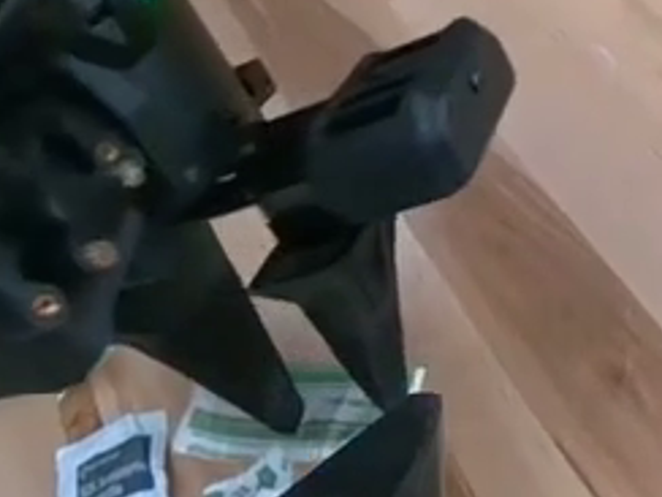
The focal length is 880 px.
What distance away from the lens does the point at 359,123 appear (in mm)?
236

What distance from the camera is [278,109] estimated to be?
1.214ft

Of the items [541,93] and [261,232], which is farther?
[261,232]

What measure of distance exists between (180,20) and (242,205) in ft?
0.165

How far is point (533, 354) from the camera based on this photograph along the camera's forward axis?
260 millimetres

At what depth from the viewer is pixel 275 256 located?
0.862 ft

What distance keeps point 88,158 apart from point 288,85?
17.4 centimetres

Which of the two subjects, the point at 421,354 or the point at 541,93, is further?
the point at 541,93

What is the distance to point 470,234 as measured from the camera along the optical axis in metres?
0.292

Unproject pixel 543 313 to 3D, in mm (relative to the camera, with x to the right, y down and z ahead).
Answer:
(65, 20, 264)

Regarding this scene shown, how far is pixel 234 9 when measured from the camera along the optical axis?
1.366 feet

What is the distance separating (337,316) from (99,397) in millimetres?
127

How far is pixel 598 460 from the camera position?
0.234 meters

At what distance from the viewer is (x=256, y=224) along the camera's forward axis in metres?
0.344

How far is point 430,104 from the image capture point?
21.5 centimetres

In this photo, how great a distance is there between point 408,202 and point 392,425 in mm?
131

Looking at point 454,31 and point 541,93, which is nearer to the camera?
point 454,31

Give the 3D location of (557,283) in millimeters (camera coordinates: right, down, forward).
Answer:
(70, 11, 267)

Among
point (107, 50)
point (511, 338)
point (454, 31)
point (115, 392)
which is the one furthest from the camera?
point (115, 392)

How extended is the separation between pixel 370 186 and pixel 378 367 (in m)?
0.067

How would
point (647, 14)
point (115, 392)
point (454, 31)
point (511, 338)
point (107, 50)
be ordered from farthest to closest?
1. point (115, 392)
2. point (647, 14)
3. point (511, 338)
4. point (454, 31)
5. point (107, 50)

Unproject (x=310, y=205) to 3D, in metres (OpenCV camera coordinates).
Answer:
(-0.004, -0.012, 0.246)

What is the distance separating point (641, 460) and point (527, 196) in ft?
0.318
